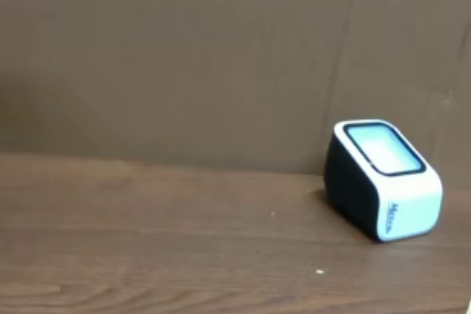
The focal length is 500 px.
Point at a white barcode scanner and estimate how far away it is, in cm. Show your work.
Pixel: (384, 179)
Endpoints: (333, 132), (424, 232)
Apparent span = √((424 - 333)² + (232 - 132)²) = 135 px
Real span ≈ 14.3 cm
Depth = focal length · real span / apparent span = 500 · 14.3 / 135 = 53.0 cm
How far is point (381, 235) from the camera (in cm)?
50.4
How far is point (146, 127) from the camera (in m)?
0.606
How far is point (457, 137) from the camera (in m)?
0.637
